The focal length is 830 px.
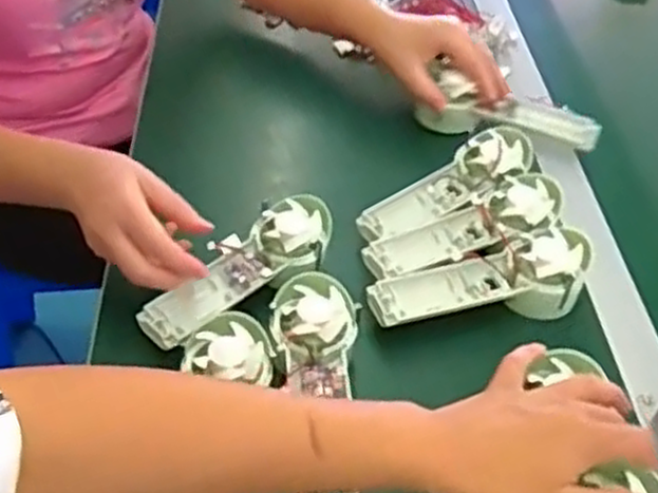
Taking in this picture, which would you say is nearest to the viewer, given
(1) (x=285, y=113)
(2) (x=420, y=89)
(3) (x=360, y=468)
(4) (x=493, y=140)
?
(3) (x=360, y=468)

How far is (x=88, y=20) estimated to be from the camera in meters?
0.897

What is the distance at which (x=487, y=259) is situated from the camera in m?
0.679

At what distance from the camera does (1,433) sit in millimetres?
353

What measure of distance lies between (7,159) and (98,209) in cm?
13.2

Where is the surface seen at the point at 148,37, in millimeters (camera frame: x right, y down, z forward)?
(-215, -249, 972)

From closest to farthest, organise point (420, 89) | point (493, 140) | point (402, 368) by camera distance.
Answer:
1. point (402, 368)
2. point (493, 140)
3. point (420, 89)

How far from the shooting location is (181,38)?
3.387 feet

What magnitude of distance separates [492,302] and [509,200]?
103 millimetres

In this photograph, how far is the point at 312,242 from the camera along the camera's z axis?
659mm

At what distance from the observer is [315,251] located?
0.658 meters

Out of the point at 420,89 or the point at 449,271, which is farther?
the point at 420,89

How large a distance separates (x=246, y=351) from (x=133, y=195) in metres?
0.140

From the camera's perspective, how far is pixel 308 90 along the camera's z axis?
3.332 ft

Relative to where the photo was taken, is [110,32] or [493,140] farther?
[110,32]

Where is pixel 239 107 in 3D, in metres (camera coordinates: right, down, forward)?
(-0.114, -0.176, 1.044)

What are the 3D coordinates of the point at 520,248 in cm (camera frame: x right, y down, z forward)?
(15.0, 0.2, 67.9)

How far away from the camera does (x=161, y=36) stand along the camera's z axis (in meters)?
1.036

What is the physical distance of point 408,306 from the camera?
63.3cm

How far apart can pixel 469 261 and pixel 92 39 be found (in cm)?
50.9

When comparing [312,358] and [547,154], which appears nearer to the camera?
[312,358]

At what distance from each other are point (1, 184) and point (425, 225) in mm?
367

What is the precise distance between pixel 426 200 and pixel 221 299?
215mm
